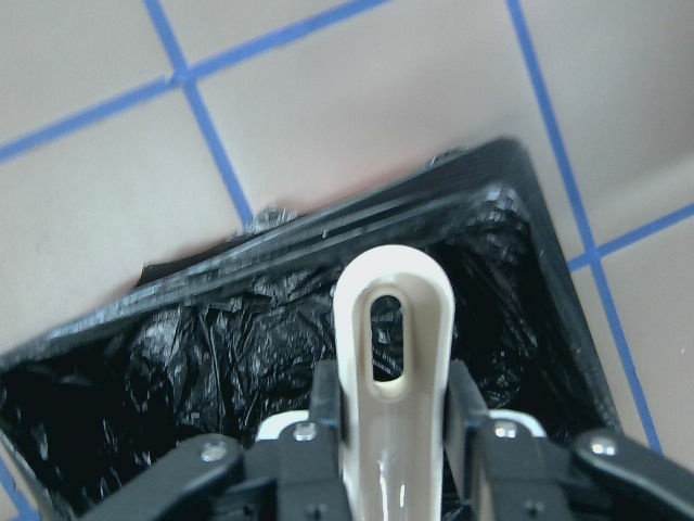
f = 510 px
[INFO] depth to point (214,199): 36 centimeters
[INFO] point (101,229) camera depth: 35 centimeters
[INFO] range to point (676,145): 40 centimeters
[INFO] d(point (653,52), point (101,229)): 43 centimeters
[INFO] measured depth of point (311,127): 36 centimeters
